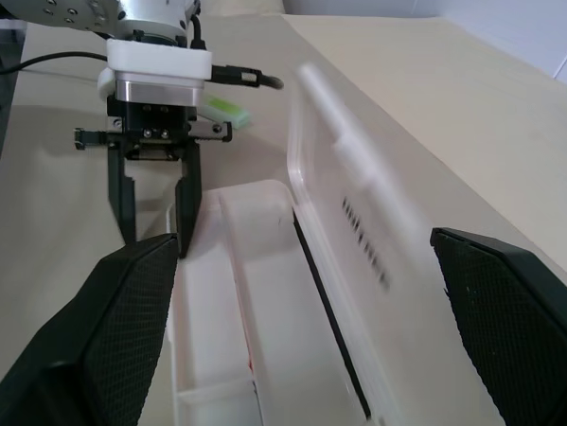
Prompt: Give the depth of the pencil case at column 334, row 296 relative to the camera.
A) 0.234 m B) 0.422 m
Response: A) 0.234 m

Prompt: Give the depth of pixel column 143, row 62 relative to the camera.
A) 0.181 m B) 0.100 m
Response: A) 0.181 m

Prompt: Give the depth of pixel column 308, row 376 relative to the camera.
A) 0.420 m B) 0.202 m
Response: B) 0.202 m

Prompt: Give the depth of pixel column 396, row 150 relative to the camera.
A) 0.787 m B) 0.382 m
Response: B) 0.382 m

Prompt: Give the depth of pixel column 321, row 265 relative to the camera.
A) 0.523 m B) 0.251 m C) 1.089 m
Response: B) 0.251 m

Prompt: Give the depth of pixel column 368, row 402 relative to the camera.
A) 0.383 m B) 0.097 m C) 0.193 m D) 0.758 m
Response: C) 0.193 m

